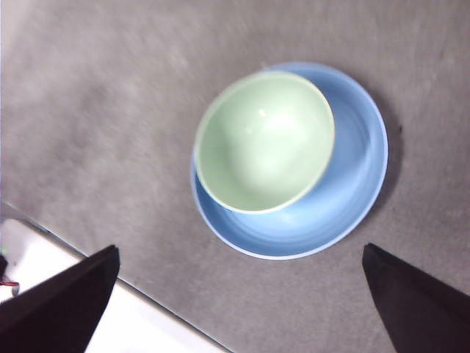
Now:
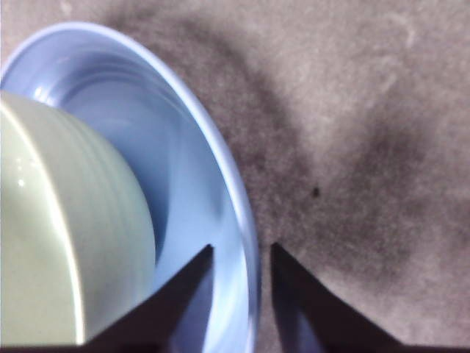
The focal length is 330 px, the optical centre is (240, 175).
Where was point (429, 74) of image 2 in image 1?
[441, 86]
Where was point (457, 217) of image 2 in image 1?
[455, 128]
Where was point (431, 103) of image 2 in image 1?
[442, 94]
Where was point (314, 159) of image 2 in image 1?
[400, 115]
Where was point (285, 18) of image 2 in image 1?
[386, 69]
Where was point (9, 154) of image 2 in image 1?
[240, 116]
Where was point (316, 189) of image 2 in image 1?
[400, 127]
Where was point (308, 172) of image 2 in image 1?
[397, 120]
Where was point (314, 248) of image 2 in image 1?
[400, 149]
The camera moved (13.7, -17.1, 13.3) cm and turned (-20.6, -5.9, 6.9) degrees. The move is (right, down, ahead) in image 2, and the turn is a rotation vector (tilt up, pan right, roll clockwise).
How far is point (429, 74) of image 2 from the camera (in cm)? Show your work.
In image 1: (441, 86)
Lens distortion: small
With the camera's turn undone = (441, 86) rotated by (20.6, 5.9, -6.9) degrees = (518, -113)
Disparity in y = -113 - 74 = -187 px
Pixels from centre = -113 - 175 = -288 px
Depth = (focal length * move down - pixels from centre * move ahead) / disparity = (330 * (-17.1) - (-288) * 13.3) / (-187) = (-5643 - (-3830.4)) / (-187) = -1812.6 / (-187) = 9.7 cm
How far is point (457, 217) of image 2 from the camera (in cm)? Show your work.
In image 1: (455, 128)
Lens distortion: small
With the camera's turn undone = (455, 128) rotated by (20.6, 5.9, -6.9) degrees = (529, -53)
Disparity in y = -53 - 217 = -270 px
Pixels from centre = -53 - 175 = -228 px
Depth = (focal length * move down - pixels from centre * move ahead) / disparity = (330 * (-17.1) - (-228) * 13.3) / (-270) = (-5643 - (-3032.4)) / (-270) = -2610.6 / (-270) = 9.7 cm
